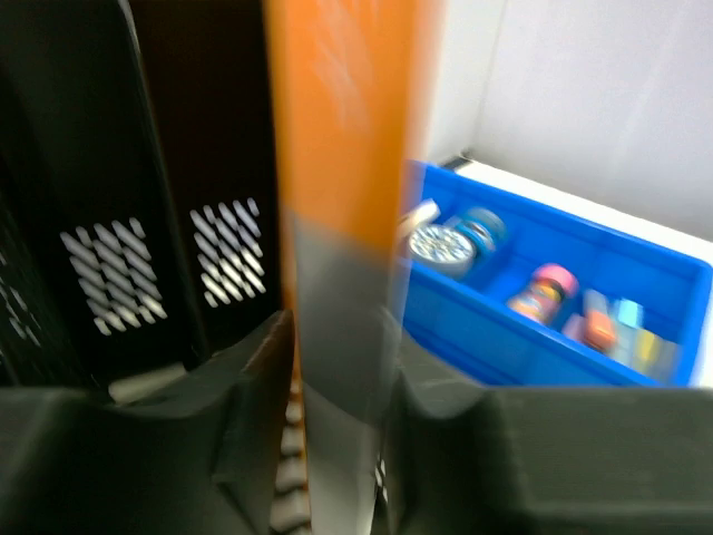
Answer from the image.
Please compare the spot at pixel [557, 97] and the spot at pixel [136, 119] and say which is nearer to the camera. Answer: It's the spot at pixel [136, 119].
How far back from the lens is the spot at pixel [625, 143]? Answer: Depth: 26.2 inches.
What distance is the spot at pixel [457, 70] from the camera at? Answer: The camera is 27.0 inches from the spot at pixel [457, 70].
